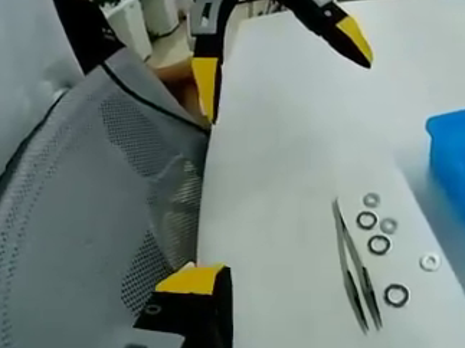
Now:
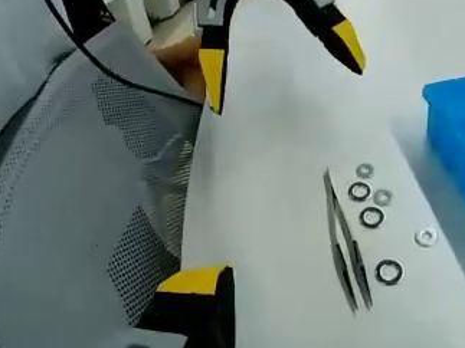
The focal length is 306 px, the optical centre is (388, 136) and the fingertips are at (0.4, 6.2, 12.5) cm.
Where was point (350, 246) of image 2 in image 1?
[360, 272]
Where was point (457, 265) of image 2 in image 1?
[459, 288]
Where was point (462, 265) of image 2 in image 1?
out of view
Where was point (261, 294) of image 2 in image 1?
[267, 312]
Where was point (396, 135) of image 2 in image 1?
[400, 167]
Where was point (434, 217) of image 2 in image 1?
[437, 244]
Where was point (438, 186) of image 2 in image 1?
[441, 214]
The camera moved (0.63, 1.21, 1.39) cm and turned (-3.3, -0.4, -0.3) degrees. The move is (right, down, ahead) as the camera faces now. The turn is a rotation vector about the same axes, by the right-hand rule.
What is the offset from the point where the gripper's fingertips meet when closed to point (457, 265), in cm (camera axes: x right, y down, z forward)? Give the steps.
Same point in image 1: (459, 288)
Lens distortion: too large to triangulate
Depth ≈ 19.4 cm
Right of the camera ≈ 4.8 cm
Down from the camera ≈ 8.9 cm
From the fingertips = (right, down, depth) - fingertips = (4.8, 8.9, 19.4) - (0.4, 6.2, 12.5) = (4.4, 2.7, 6.9) cm
Is that point where the fingertips would close? no
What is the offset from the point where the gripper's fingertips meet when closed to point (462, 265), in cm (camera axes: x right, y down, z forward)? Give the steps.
Same point in image 1: out of view, so can't triangulate
Depth ≈ 19.4 cm
Right of the camera ≈ 5.2 cm
Down from the camera ≈ 8.9 cm
From the fingertips = (right, down, depth) - fingertips = (5.2, 8.9, 19.4) - (0.4, 6.2, 12.5) = (4.8, 2.7, 6.9) cm
Is that point where the fingertips would close? no
